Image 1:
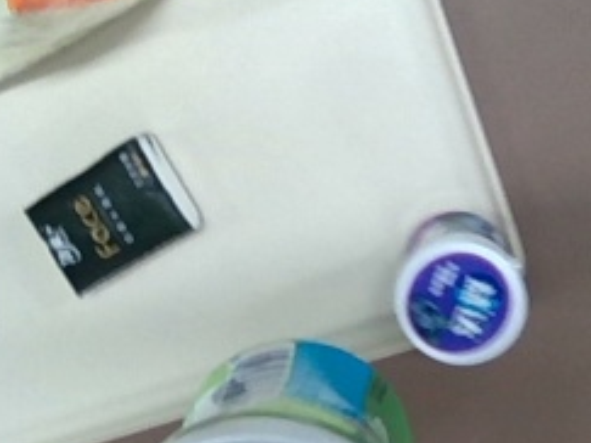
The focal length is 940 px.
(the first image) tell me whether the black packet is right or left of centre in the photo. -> left
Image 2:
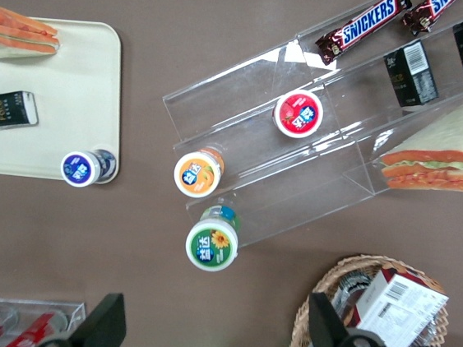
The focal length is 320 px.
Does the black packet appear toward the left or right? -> right
